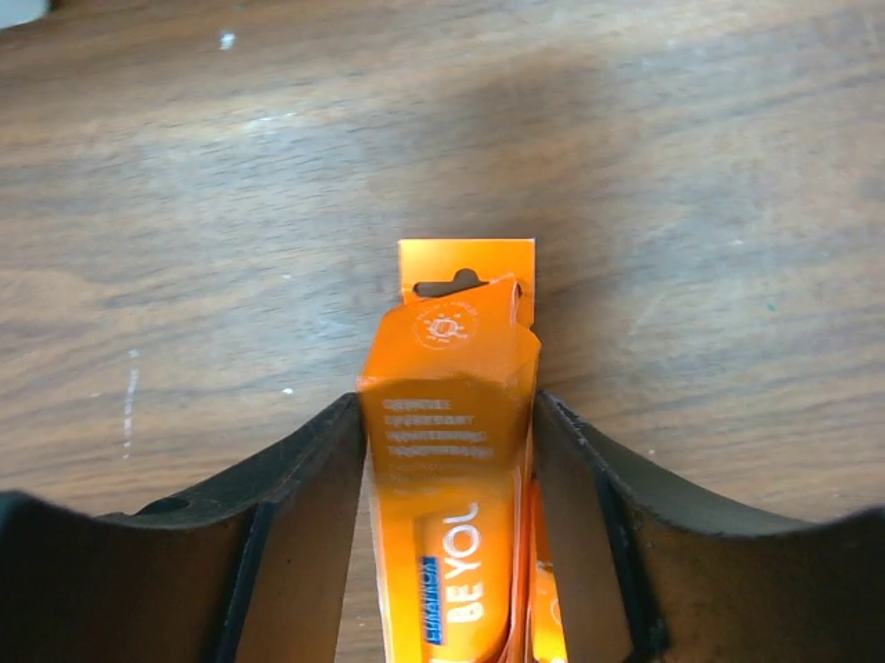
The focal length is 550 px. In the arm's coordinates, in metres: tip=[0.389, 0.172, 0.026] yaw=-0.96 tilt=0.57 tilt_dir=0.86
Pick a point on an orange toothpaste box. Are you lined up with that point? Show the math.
Orange toothpaste box: at (447, 383)
Where the gripper would land: (448, 405)
Error right in the picture ~ 0.003 m
Error up in the picture ~ 0.017 m
Picture right, in the arm's axes = (cos(yaw), sin(yaw)) = (cos(-0.96), sin(-0.96)) = (0.574, -0.819)
Picture up, in the arm's axes = (-sin(yaw), cos(yaw)) = (0.819, 0.574)
Move = error right * picture right + error up * picture up = 0.003 * (0.574, -0.819) + 0.017 * (0.819, 0.574) = (0.016, 0.007) m
Target = tip + move = (0.389, 0.172) + (0.016, 0.007) = (0.405, 0.179) m
Distance to move = sqrt(0.016**2 + 0.007**2) = 0.017 m
Lined up (within 0.02 m)? 0.017 < 0.02, so yes
